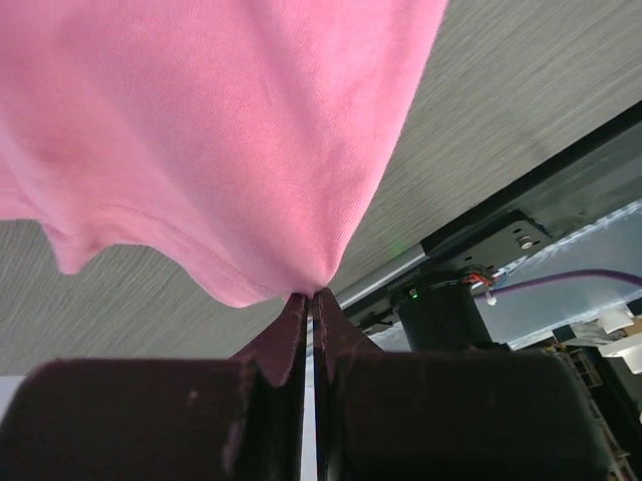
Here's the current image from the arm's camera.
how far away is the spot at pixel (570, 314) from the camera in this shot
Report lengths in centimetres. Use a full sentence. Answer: The spot at pixel (570, 314) has a depth from the camera of 59.0cm.
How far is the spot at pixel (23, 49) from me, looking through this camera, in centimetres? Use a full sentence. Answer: Along the camera's viewing axis, the spot at pixel (23, 49) is 11.1cm out.
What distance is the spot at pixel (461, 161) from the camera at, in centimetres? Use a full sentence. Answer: The spot at pixel (461, 161) has a depth from the camera of 21.1cm.
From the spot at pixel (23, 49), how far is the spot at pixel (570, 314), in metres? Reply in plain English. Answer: Straight-line distance, the spot at pixel (23, 49) to the spot at pixel (570, 314): 0.685m.
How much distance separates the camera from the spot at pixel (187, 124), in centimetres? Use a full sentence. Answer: Measured from the camera, the spot at pixel (187, 124) is 12.8cm away.
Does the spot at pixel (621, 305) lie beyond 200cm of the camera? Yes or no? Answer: no
